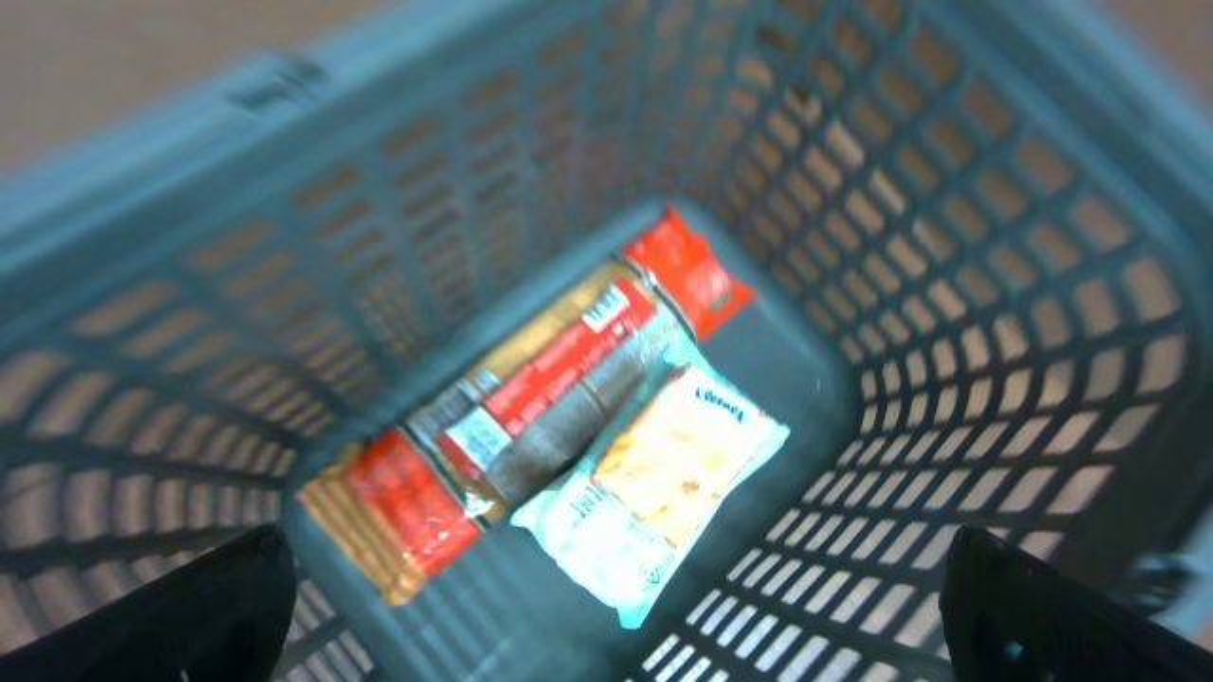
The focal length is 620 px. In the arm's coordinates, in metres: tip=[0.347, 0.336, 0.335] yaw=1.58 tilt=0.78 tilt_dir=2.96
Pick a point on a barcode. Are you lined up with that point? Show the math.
Barcode: pixel (599, 315)
Spot straight below the gripper: (515, 545)
Offset right in the picture ≈ 0.044 m
Offset up in the picture ≈ 0.141 m
Picture right, in the arm's axes = (cos(yaw), sin(yaw)) = (cos(1.58), sin(1.58)) = (-0.009, 1.000)
Picture up, in the arm's axes = (-sin(yaw), cos(yaw)) = (-1.000, -0.009)
Move = offset right × picture right + offset up × picture up = 0.044 × (-0.009, 1.000) + 0.141 × (-1.000, -0.009) = (-0.141, 0.043) m
New position = tip + move = (0.347, 0.336) + (-0.141, 0.043) = (0.206, 0.379) m
Length of the move = √((-0.141)² + 0.043²) = 0.147 m
Lined up (within 0.02 m)? 0.147 ≥ 0.02, so no
